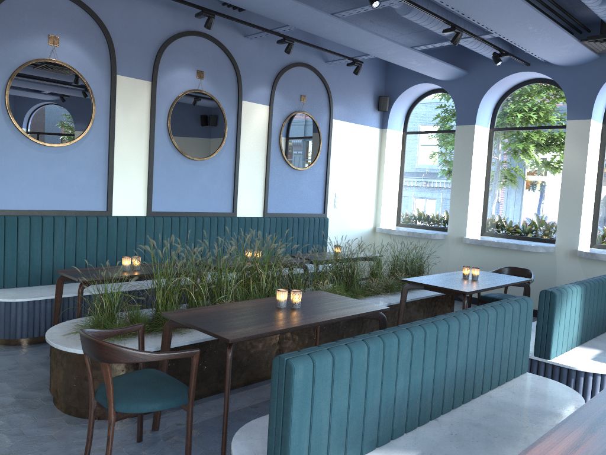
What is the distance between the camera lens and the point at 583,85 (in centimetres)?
681

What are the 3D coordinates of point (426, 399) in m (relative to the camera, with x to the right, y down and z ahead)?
(0.60, 0.84, 2.56)

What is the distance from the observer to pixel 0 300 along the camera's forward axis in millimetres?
4608

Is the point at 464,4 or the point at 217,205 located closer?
the point at 464,4

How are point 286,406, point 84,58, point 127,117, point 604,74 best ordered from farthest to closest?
1. point 604,74
2. point 127,117
3. point 84,58
4. point 286,406

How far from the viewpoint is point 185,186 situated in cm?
641

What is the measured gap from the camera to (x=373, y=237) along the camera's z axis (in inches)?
362

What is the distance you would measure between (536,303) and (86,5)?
21.8 ft

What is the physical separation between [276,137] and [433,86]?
9.89 feet

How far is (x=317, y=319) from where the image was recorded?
3.33 m

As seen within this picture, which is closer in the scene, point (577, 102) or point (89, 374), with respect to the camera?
point (89, 374)

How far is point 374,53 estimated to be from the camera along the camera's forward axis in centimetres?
684

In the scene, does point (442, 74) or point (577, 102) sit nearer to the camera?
point (577, 102)

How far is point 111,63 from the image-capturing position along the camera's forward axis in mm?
5598

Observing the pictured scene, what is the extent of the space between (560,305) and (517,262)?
3835 mm

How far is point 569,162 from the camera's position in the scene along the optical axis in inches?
273

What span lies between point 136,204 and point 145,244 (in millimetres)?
463

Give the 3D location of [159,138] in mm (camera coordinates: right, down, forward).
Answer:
(-1669, -1029, 6103)

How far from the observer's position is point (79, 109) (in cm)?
542

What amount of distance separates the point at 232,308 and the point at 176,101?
3.53 m

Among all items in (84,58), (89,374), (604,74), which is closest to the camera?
(89,374)

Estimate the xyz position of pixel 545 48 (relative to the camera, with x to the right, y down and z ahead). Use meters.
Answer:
(2.85, -2.10, 6.17)

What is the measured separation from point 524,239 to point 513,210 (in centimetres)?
47
